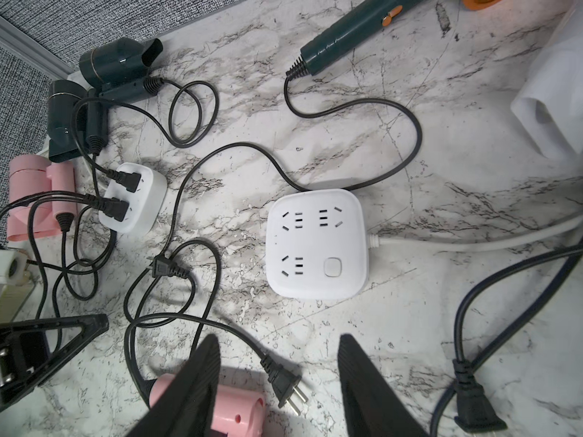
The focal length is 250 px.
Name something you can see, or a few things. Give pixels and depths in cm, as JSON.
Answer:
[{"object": "empty power strip", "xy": [317, 244], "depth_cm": 23.8}]

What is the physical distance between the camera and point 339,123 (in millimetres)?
296

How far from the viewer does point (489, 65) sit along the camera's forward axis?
253 mm

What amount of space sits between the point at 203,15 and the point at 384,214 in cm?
49.3

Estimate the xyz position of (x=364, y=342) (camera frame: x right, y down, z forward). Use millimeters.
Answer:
(66, 106, 232)

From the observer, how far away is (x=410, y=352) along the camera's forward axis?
21.8 centimetres

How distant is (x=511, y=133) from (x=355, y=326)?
21.8 cm

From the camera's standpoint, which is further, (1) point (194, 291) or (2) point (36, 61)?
(2) point (36, 61)

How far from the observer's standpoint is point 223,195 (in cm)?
33.1

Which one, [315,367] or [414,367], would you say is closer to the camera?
[414,367]

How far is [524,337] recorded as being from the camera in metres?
0.197

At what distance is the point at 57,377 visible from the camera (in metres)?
0.357

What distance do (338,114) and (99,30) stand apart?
0.639 metres

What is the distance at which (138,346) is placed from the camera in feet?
1.049

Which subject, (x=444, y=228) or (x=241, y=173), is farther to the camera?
(x=241, y=173)

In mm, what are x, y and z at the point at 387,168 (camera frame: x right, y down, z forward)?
(100, -50, 263)

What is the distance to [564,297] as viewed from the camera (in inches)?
7.66

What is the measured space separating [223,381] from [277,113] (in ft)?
1.027
